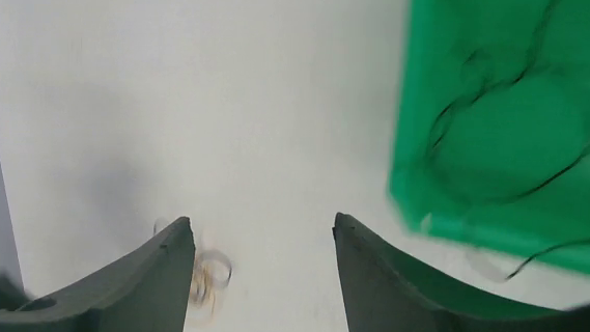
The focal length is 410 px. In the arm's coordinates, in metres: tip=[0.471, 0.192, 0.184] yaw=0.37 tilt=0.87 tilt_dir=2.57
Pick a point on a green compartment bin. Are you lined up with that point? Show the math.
Green compartment bin: at (496, 169)
Where the gripper would land if lowered vertically: (403, 157)
Error right in the image ~ 0.058 m
Error up in the image ~ -0.001 m
Image right, in the arm's axes = (cos(yaw), sin(yaw)) = (cos(0.37), sin(0.37)) = (0.932, 0.362)
Image up, in the arm's axes = (-sin(yaw), cos(yaw)) = (-0.362, 0.932)
Move = error right * image right + error up * image up = 0.058 * (0.932, 0.362) + (-0.001) * (-0.362, 0.932) = (0.054, 0.020) m
Target = tip + move = (0.471, 0.192) + (0.054, 0.020) = (0.525, 0.212) m
Distance to move = sqrt(0.054**2 + 0.020**2) = 0.058 m
Lined up (within 0.02 m)? 0.058 >= 0.02, so no
